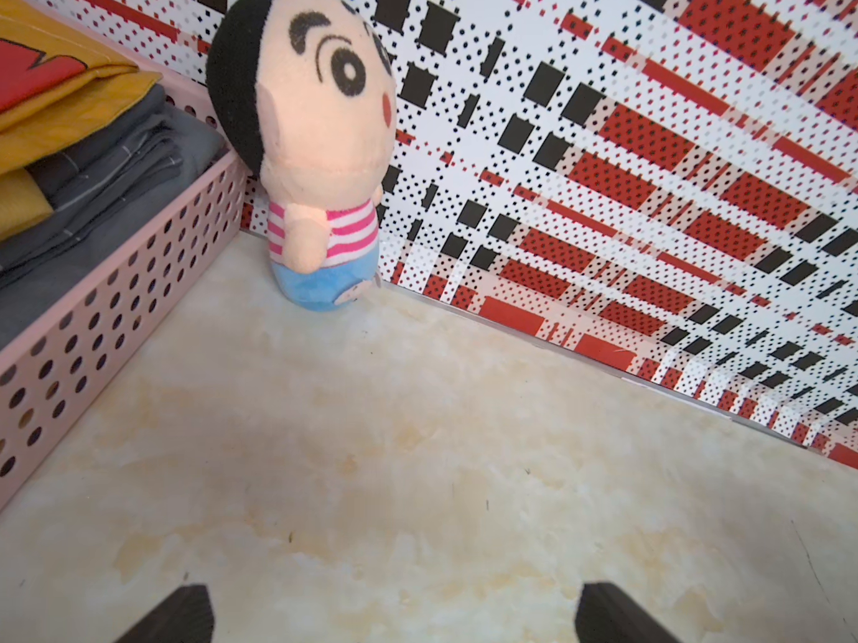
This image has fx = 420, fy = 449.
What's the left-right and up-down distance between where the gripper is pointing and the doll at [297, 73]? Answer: That's 45mm to the left and 116mm up.
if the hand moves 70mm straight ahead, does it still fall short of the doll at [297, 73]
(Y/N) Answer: Y
